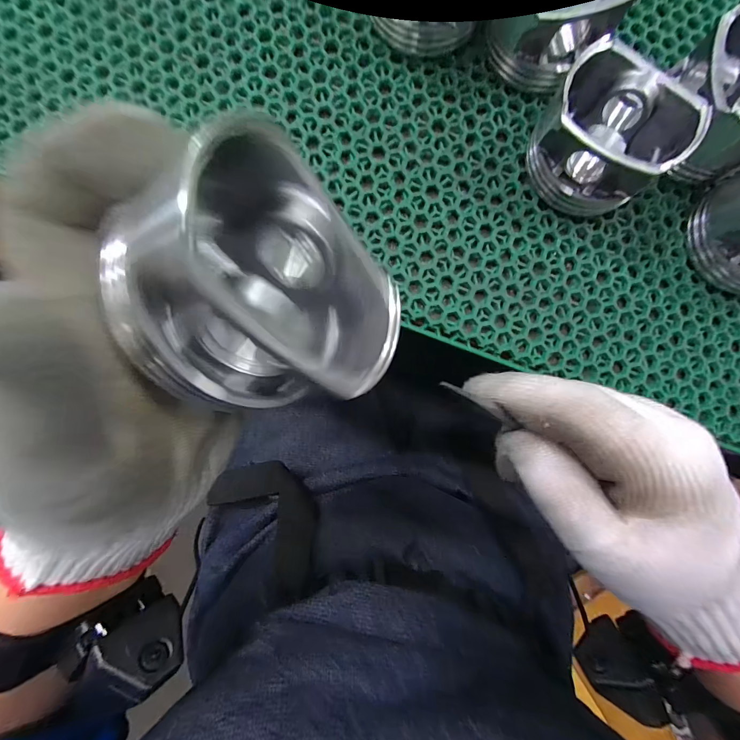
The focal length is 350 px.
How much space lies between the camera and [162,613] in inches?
6.37

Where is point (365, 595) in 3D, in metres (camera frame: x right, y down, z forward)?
(-0.003, 0.141, 0.219)

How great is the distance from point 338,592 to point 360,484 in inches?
4.71

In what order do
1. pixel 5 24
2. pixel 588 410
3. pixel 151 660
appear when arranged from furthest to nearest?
pixel 5 24
pixel 151 660
pixel 588 410

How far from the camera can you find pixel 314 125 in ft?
0.741

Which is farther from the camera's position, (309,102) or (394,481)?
(394,481)

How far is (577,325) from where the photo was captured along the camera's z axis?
230 mm

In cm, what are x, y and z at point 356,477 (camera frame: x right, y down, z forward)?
(-1.3, 10.6, 34.6)

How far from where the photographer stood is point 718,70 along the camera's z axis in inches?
7.48

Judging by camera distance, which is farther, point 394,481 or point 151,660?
point 394,481

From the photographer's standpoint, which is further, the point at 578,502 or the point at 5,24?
the point at 5,24

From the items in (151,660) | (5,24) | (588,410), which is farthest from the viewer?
(5,24)

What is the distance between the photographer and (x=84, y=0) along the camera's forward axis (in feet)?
0.719

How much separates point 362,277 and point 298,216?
3.0 centimetres

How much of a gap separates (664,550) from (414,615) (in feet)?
0.474

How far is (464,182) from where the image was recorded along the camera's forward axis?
22.9cm

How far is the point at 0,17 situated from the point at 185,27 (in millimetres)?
111

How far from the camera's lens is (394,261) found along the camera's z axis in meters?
0.226

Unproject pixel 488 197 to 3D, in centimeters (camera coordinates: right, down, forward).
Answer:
(7.8, -11.3, 23.0)

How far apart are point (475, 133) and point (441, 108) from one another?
0.090ft

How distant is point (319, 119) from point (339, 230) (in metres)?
0.163

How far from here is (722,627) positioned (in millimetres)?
133

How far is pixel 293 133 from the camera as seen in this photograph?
0.225m
